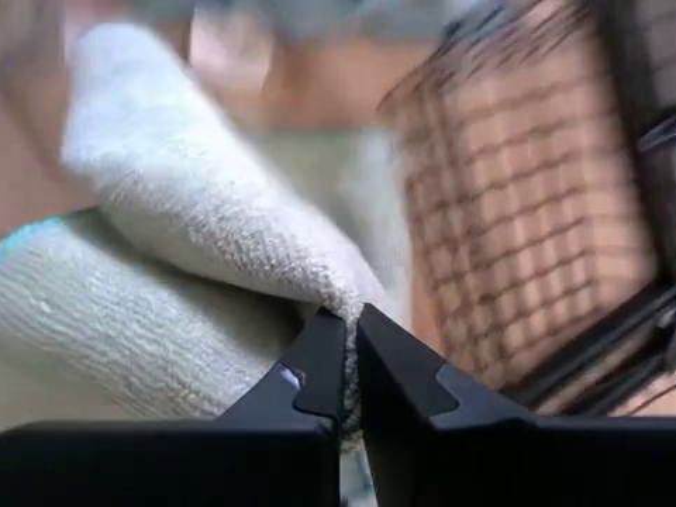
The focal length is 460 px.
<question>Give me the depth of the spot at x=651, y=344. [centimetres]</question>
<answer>It's roughly 43.6 centimetres from the lens.</answer>
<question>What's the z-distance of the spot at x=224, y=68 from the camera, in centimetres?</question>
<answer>Maybe 28.3 centimetres.</answer>
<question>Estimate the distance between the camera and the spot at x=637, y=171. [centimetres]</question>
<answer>Roughly 40.4 centimetres.</answer>
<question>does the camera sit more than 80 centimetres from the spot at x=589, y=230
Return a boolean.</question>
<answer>False</answer>
